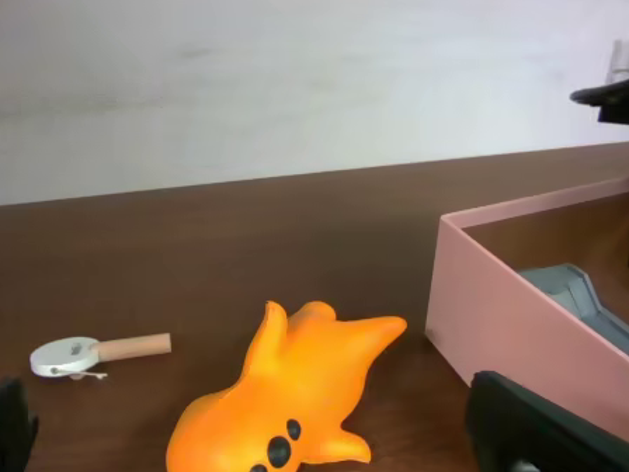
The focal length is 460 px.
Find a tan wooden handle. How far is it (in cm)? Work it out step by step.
Position in the image: (145, 346)
Endpoints: (98, 352), (170, 342)
Apparent size = sqrt((170 - 98)**2 + (352 - 342)**2) = 73 px
Physical size ~ 5.3 cm
Distance from the camera = focal length * physical size / apparent size = 460 * 5.3 / 73 = 33.4 cm
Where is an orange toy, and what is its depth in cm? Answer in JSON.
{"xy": [257, 427], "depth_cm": 21.3}
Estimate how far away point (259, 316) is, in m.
0.376
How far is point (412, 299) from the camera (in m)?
0.375
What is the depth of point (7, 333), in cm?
38.7
